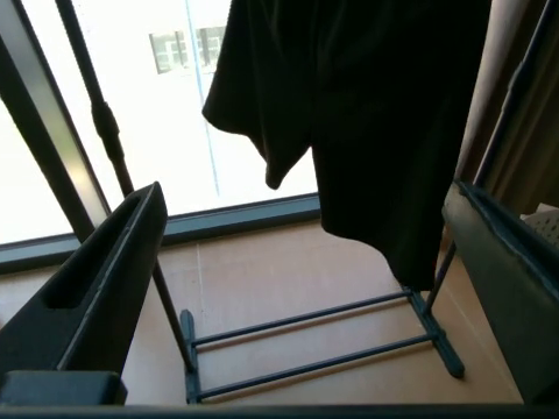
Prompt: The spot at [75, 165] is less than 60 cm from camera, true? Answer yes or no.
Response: no

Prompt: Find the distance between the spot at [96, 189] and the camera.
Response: 128.1 cm

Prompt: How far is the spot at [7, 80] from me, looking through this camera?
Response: 84.4 cm

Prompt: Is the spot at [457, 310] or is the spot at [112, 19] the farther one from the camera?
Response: the spot at [457, 310]

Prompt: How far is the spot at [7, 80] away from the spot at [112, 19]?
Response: 35.3 cm

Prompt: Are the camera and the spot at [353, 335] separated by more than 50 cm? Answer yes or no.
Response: yes

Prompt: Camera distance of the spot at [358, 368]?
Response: 112.0 cm

